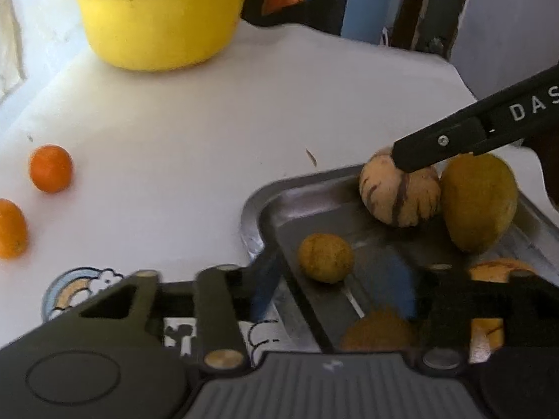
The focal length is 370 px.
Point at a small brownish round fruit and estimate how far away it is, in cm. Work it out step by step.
Position in the image: (325, 255)
Opposite edges: (298, 258), (353, 258)
Span in the image = 353 - 298 = 55 px
Actual span ≈ 2.8 cm
Depth = focal length · actual span / span in the image = 370 · 2.8 / 55 = 18.8 cm
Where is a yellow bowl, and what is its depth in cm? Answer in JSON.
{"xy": [175, 27], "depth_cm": 28.6}
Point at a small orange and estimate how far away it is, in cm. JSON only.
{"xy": [49, 163], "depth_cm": 18.4}
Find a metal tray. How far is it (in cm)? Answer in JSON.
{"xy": [286, 210], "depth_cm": 22.1}
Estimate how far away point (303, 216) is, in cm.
22.4
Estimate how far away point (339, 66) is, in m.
0.411
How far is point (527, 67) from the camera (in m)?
1.073
